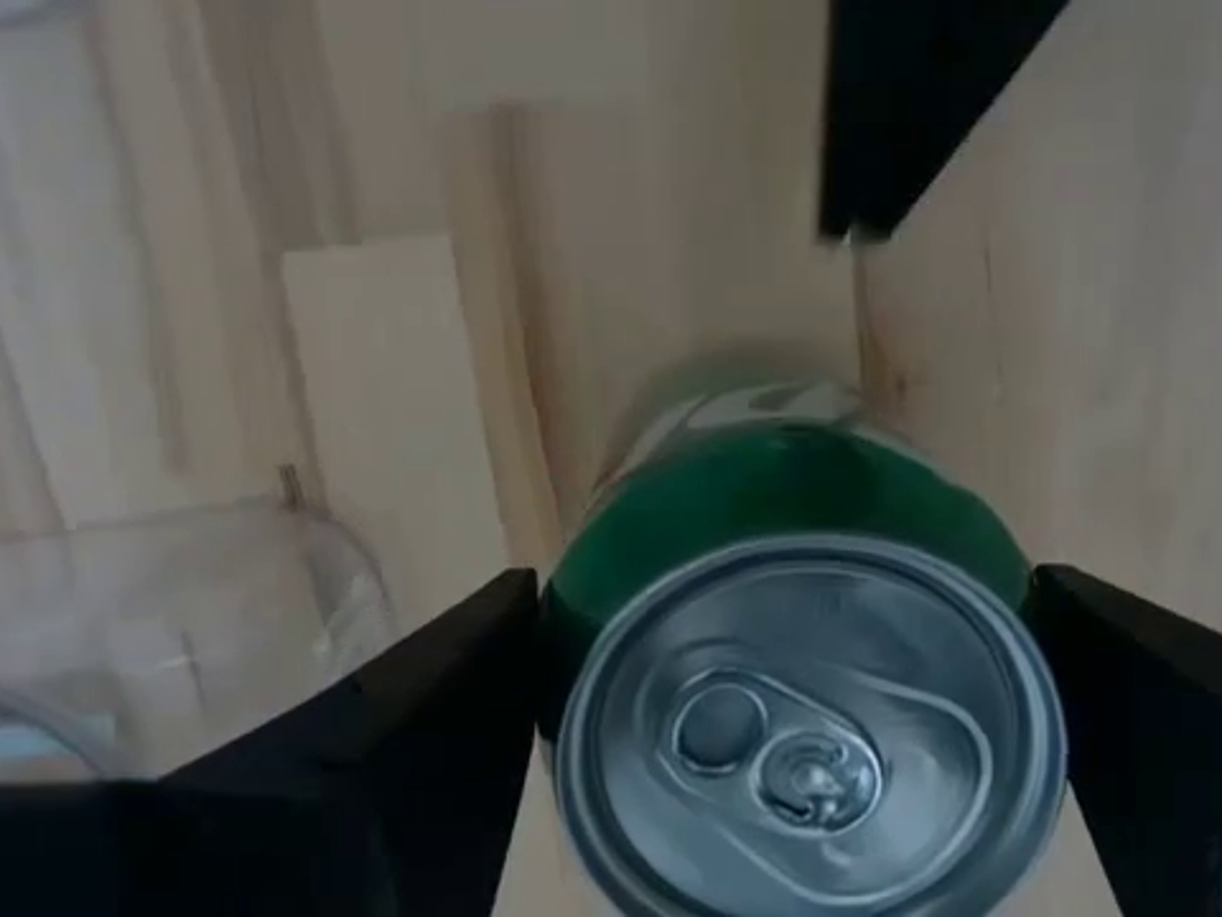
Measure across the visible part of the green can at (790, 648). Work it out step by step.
Physical span ≈ 5.2 cm
Endpoints: (546, 648), (1034, 648)
Span in the image = 1034 - 546 = 488 px
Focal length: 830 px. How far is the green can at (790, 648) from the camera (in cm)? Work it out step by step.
Depth = focal length · physical span / span in the image = 830 · 5.2 / 488 = 8.8 cm
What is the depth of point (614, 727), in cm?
8.6
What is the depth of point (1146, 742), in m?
0.076
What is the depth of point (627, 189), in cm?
18.7
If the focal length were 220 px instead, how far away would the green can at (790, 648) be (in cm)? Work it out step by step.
Depth = focal length · physical span / span in the image = 220 · 5.2 / 488 = 2.3 cm
